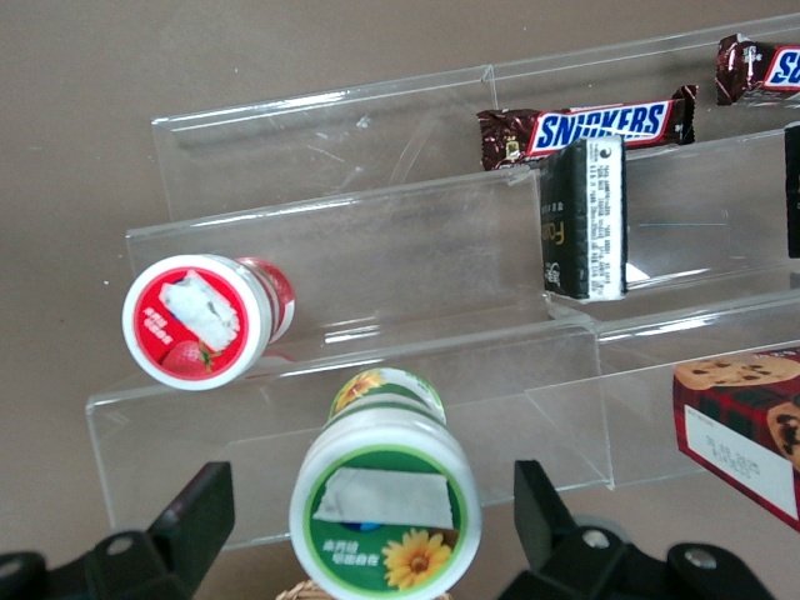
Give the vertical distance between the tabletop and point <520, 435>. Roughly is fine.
Approximately 6 inches.

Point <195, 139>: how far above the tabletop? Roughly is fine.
Approximately 0 inches.

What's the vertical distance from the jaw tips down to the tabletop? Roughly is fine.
Approximately 8 inches.

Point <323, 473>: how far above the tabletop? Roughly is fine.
Approximately 9 inches.

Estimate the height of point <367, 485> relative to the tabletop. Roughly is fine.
Approximately 9 inches.

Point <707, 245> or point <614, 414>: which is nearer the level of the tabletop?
Point <707, 245>.

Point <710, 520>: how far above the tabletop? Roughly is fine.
Approximately 0 inches.

